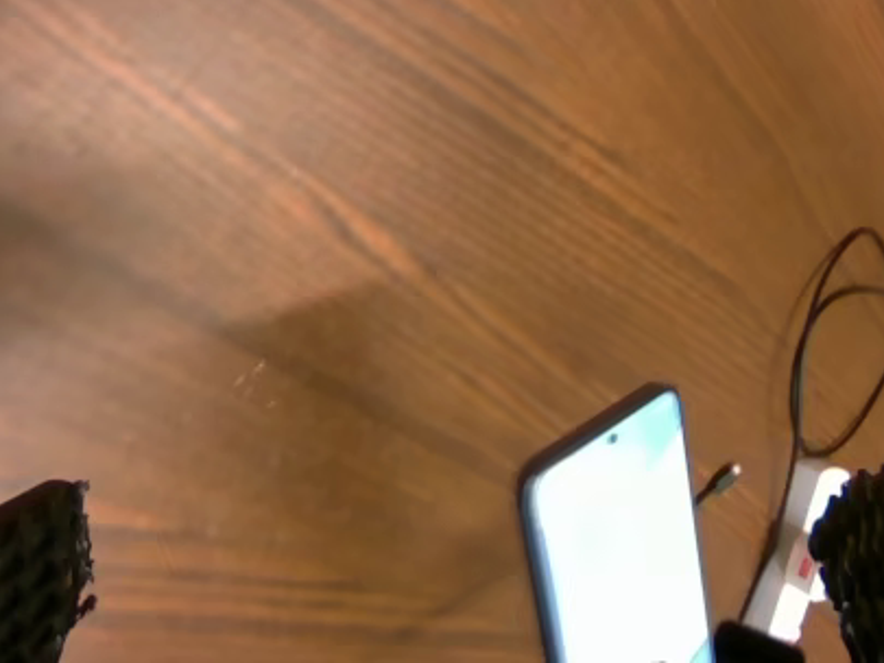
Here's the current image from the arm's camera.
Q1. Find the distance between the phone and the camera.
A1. ~21.2 cm

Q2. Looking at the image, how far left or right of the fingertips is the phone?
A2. right by 5.0 cm

